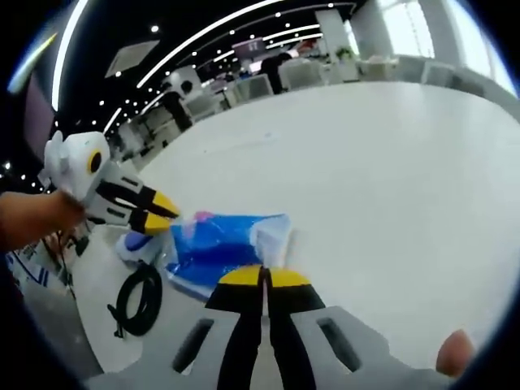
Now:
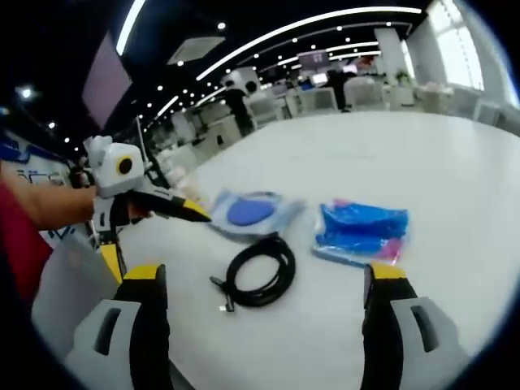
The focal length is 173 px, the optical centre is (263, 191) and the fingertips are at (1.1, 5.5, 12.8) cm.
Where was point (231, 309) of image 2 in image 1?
[120, 335]
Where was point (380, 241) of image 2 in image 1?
[224, 269]
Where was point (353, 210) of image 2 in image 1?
[215, 225]
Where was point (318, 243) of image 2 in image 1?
[169, 272]
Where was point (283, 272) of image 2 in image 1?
[151, 300]
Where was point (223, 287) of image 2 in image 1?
[114, 314]
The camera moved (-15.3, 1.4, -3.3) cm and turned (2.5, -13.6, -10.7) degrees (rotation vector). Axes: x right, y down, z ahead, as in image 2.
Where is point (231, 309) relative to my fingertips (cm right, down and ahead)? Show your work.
Same point in image 1: (120, 335)
Lens distortion: too large to triangulate
Estimated depth ~ 17.0 cm
Right of the camera ~ -3.8 cm
Down from the camera ~ 14.1 cm
Offset = (right, down, depth) - fingertips = (-3.8, 14.1, 17.0) - (1.1, 5.5, 12.8) = (-4.9, 8.6, 4.2) cm
Is that point where the fingertips would close? no
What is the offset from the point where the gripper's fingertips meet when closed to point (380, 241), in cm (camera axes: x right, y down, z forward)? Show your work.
Same point in image 1: (224, 269)
Lens distortion: too large to triangulate
Estimated depth ~ 17.3 cm
Right of the camera ~ 14.6 cm
Down from the camera ~ 6.2 cm
Offset = (right, down, depth) - fingertips = (14.6, 6.2, 17.3) - (1.1, 5.5, 12.8) = (13.5, 0.7, 4.5) cm
Is that point where the fingertips would close? no
